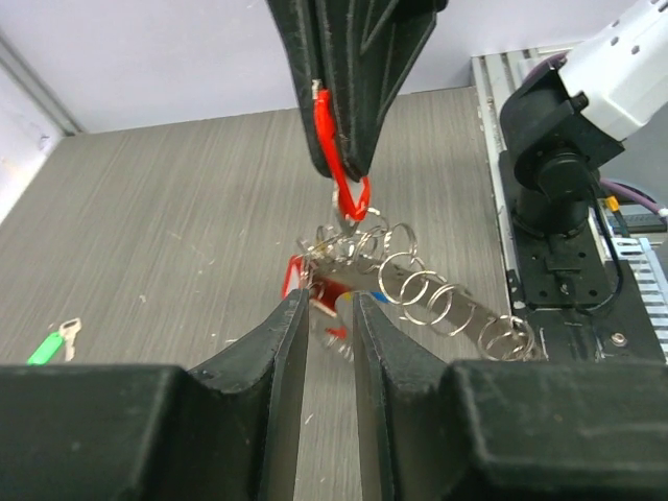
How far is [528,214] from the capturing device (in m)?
0.383

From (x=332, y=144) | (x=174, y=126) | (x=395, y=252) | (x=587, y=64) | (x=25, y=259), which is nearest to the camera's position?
(x=332, y=144)

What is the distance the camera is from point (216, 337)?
0.419 metres

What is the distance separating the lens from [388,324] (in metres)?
0.108

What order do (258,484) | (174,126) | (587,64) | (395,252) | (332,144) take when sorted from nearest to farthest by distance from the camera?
(258,484) < (332,144) < (587,64) < (395,252) < (174,126)

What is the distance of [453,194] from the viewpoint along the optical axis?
0.460 m

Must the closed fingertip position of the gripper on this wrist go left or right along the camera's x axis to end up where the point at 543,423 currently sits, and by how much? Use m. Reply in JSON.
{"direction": "right", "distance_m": 0.019}

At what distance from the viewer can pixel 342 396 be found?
357 mm

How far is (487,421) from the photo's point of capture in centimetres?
3.2

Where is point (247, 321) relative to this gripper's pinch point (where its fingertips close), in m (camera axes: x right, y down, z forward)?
(-0.087, 0.055, 0.272)

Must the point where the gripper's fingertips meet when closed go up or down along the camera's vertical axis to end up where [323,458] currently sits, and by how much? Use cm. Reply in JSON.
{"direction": "down", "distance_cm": 15.1}

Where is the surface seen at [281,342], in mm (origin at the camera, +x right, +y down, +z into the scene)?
(-12, 21, 94)

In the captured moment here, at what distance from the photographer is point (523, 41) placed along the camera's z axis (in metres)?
0.576

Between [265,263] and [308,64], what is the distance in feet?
1.148

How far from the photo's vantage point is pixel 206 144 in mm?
621

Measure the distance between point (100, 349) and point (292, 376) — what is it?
0.426 metres

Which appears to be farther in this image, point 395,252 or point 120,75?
point 120,75

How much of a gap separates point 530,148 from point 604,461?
317mm

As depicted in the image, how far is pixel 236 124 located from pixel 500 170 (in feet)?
1.299

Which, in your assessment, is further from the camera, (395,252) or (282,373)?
(395,252)

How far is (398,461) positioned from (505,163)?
45.3 centimetres

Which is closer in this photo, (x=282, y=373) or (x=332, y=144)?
(x=282, y=373)

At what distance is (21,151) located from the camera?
2.246ft

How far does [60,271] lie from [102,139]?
0.280m

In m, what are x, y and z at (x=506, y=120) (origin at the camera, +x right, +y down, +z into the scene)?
(0.144, -0.110, 0.340)

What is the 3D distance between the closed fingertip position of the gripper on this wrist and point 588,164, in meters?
0.261

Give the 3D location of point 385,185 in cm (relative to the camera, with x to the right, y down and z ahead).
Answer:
(6.2, -8.0, 49.1)
